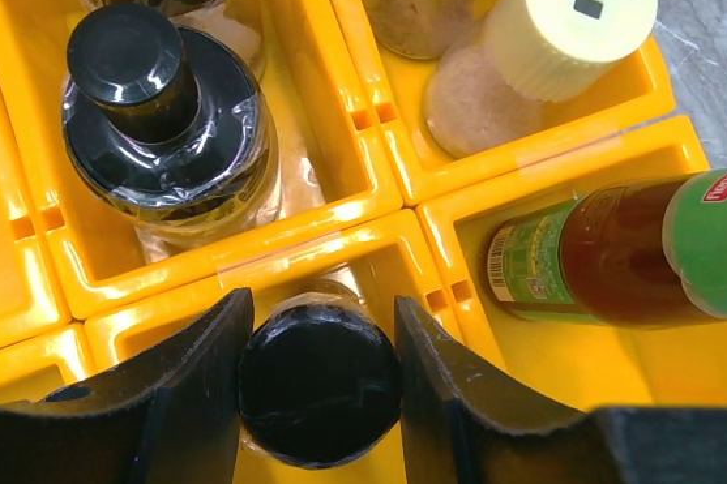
Judging by the image, how wide do you think the black-capped bottle at column 170, row 133 is?

about 55 mm

What's the 3D distance the black-capped bottle at column 170, row 133 to the small bottle at column 578, row 12?

about 133 mm

Which of the black-capped bottle at column 170, row 133 and the small bottle at column 578, row 12 is at the front, depth-wise?

the black-capped bottle

